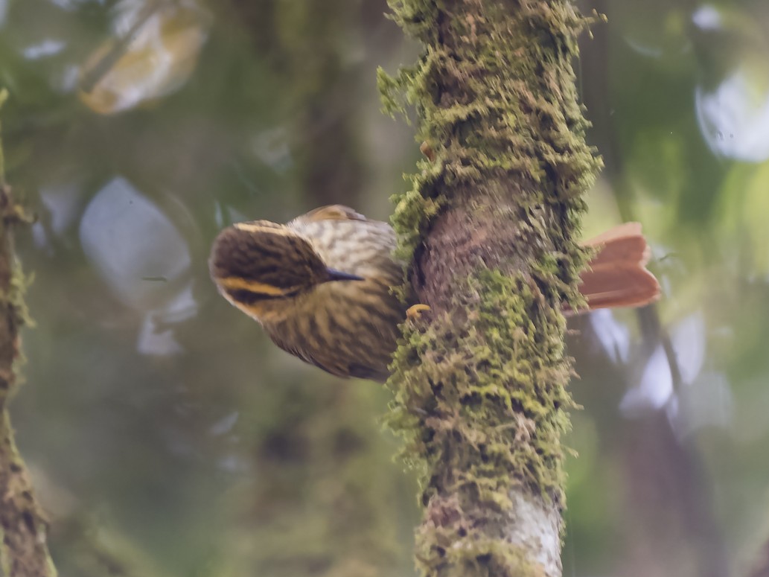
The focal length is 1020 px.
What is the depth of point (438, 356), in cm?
25.6
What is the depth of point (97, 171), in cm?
41.1
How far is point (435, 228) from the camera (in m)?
0.270
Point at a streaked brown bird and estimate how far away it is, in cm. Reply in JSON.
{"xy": [359, 276], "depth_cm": 36.1}
